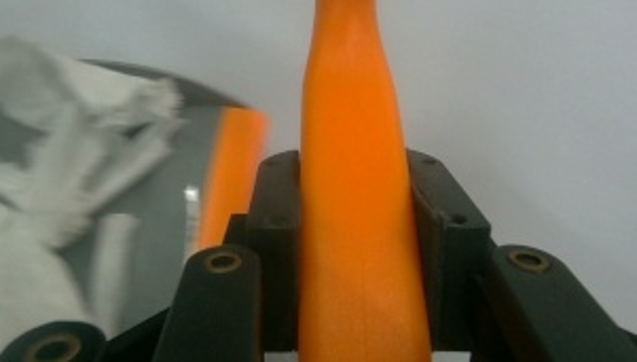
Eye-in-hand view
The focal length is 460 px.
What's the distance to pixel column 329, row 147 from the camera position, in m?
Depth: 0.095 metres.
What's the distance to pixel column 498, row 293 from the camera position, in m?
Depth: 0.069 metres.
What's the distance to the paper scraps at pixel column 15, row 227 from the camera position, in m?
Depth: 0.168 metres.
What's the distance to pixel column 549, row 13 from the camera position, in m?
Depth: 0.199 metres.
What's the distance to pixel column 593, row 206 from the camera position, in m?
Depth: 0.157 metres.
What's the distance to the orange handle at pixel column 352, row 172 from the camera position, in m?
Depth: 0.091 metres.
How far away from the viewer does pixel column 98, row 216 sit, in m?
Roughly 0.174 metres from the viewpoint.
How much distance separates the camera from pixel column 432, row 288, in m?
Somewhere near 0.080 metres.
